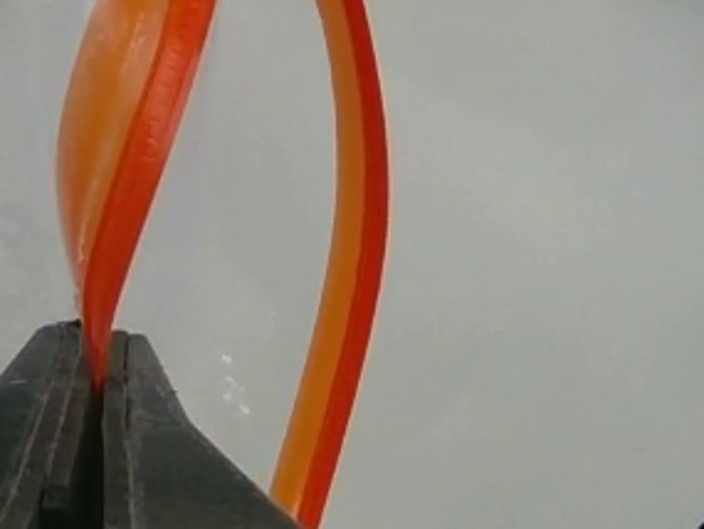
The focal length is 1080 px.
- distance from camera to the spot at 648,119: 477 mm.
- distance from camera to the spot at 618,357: 428 mm.
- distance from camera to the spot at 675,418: 432 mm.
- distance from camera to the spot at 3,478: 88 mm.
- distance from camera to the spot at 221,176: 368 mm.
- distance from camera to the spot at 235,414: 344 mm.
